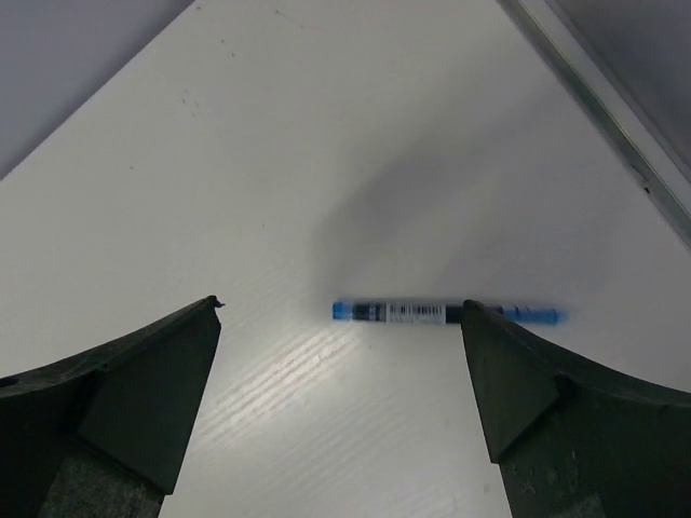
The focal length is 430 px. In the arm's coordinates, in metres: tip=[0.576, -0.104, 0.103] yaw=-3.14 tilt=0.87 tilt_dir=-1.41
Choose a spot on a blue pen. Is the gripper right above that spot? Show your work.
Blue pen: pixel (347, 310)
Going straight down, the gripper lands at: (372, 289)
Error right in the image ≈ -0.014 m
Error up in the image ≈ -0.011 m
Image right, in the arm's axes = (cos(yaw), sin(yaw)) = (cos(-3.14), sin(-3.14)) = (-1.000, -0.002)
Image up, in the arm's axes = (-sin(yaw), cos(yaw)) = (0.002, -1.000)
Move = error right · image right + error up · image up = -0.014 · (-1.000, -0.002) + (-0.011) · (0.002, -1.000) = (0.014, 0.011) m
Target = tip + move = (0.576, -0.104) + (0.014, 0.011) = (0.590, -0.093) m
Distance to move = √(0.014² + 0.011²) = 0.018 m
Lined up (within 0.02 m)? 0.018 < 0.02, so yes
